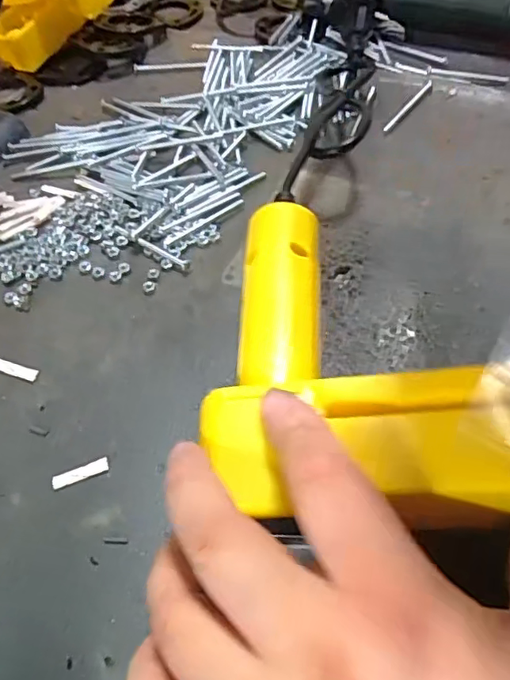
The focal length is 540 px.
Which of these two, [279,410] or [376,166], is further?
[376,166]

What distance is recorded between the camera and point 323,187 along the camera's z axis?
335mm

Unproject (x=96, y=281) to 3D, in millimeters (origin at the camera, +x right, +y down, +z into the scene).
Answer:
(-87, -29, 306)

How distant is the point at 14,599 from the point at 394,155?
0.320 m

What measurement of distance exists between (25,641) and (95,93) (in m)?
0.384

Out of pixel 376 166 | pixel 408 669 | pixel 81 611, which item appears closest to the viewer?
pixel 408 669

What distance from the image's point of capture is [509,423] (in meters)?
0.158

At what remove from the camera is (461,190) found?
0.330 m

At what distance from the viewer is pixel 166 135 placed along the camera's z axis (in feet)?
1.228

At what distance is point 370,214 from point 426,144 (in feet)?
0.279

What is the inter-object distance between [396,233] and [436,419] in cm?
16.0

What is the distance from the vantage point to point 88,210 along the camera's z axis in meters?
0.337

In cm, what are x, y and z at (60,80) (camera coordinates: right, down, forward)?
(-15.0, -19.6, 44.9)

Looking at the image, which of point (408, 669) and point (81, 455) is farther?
point (81, 455)

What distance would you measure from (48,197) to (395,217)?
0.692 feet

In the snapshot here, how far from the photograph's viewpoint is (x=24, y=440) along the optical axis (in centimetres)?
24.5

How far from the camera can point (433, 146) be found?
0.358 meters

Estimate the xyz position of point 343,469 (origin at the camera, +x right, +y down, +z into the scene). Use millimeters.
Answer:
(24, 36, 139)

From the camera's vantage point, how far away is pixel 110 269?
30.9cm

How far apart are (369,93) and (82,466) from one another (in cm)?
32.1

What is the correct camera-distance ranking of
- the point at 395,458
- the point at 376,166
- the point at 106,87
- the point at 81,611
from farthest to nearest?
1. the point at 106,87
2. the point at 376,166
3. the point at 81,611
4. the point at 395,458

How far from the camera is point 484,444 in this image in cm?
15.7
